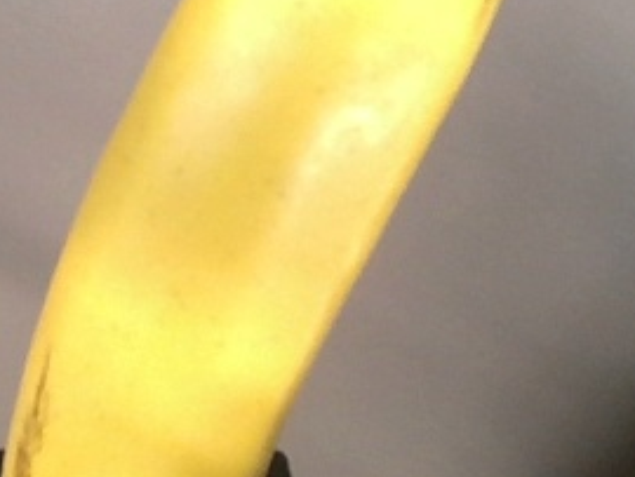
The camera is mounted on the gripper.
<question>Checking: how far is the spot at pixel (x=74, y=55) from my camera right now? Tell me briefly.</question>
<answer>Looks like 33.6 centimeters.</answer>
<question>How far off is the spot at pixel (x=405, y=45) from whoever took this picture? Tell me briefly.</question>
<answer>About 10.0 centimeters from the camera.</answer>
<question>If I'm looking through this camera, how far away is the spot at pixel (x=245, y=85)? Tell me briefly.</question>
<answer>10.0 centimeters or so.</answer>
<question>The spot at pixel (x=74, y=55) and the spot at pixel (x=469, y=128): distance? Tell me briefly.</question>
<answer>About 14.9 centimeters apart.</answer>
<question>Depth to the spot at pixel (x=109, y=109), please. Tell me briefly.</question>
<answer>34.2 centimeters, roughly.</answer>
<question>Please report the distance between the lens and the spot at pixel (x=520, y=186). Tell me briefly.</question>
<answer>Somewhere near 34.3 centimeters.</answer>
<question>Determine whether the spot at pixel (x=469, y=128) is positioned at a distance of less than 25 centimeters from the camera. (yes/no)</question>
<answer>no</answer>
